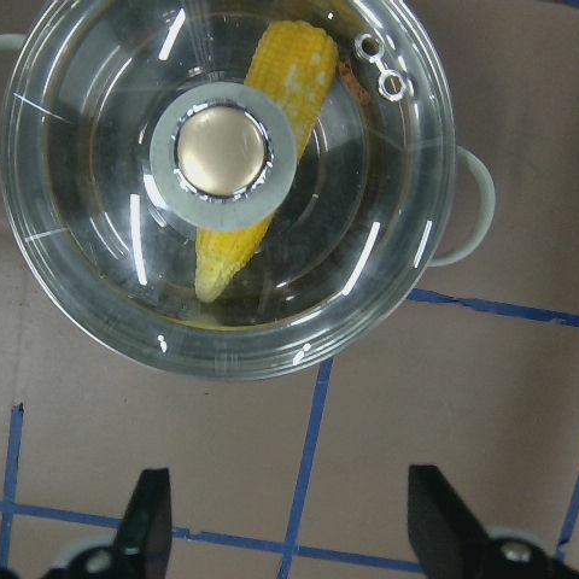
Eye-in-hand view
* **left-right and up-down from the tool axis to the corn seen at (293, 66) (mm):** 15 to the right and 173 up
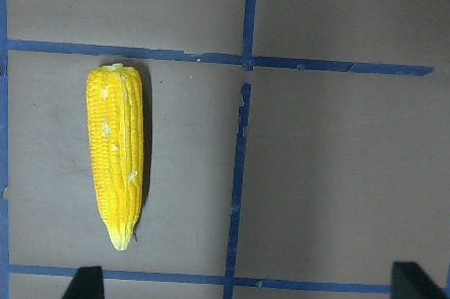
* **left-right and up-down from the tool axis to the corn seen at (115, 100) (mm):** 94 to the left and 36 up
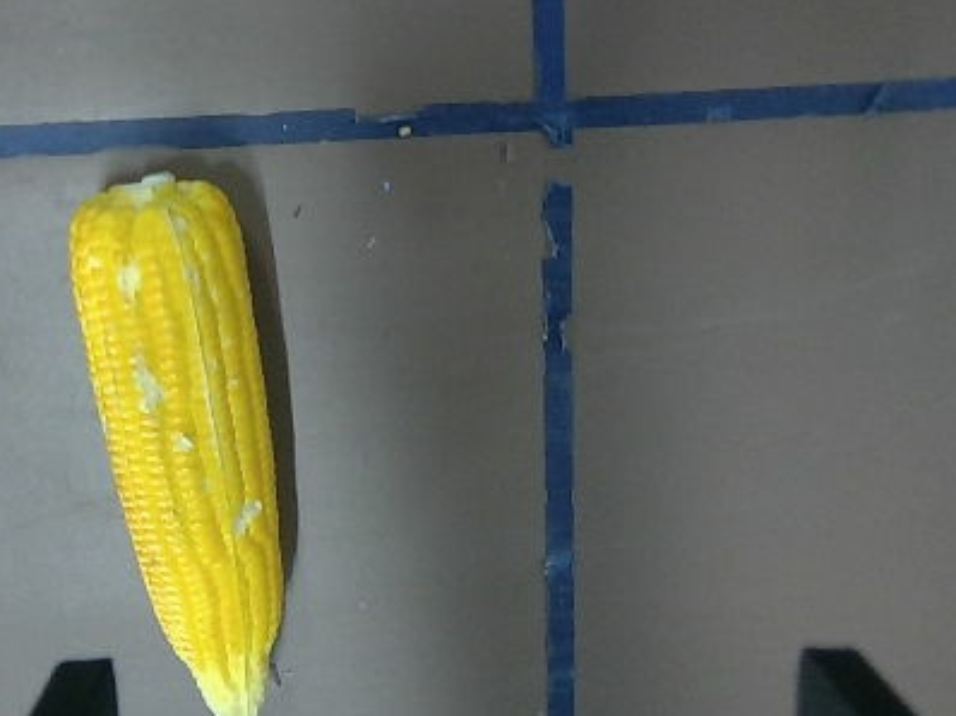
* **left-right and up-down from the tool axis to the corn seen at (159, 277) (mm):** 69 to the left and 43 up
